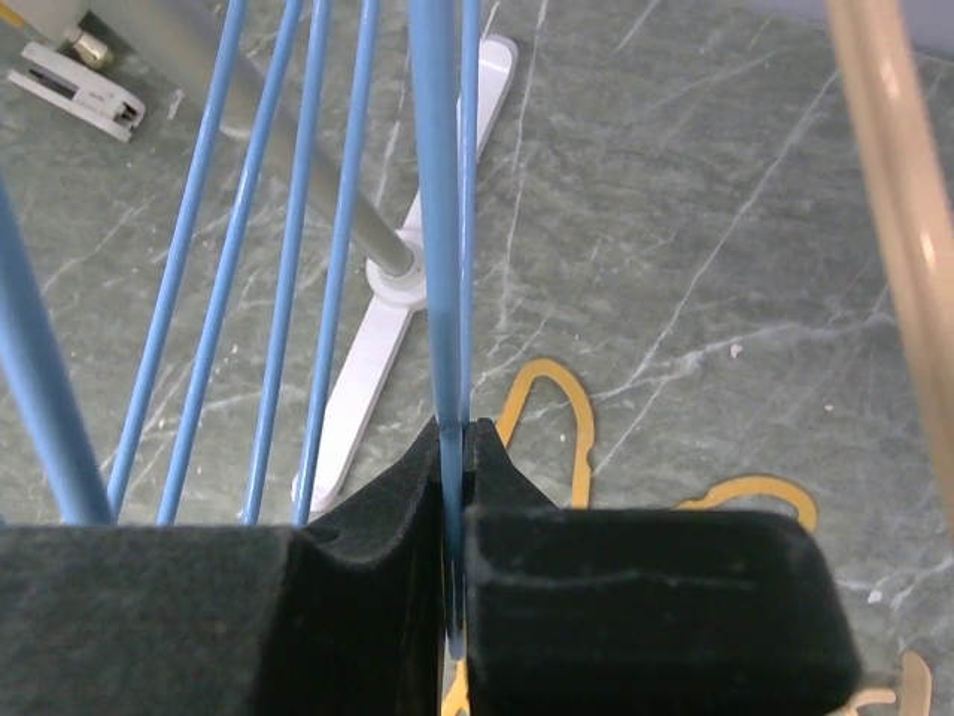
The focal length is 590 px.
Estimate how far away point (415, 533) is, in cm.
7.5
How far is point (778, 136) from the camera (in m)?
0.44
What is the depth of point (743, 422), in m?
0.42
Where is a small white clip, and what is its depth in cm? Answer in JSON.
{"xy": [54, 78], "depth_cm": 46.2}
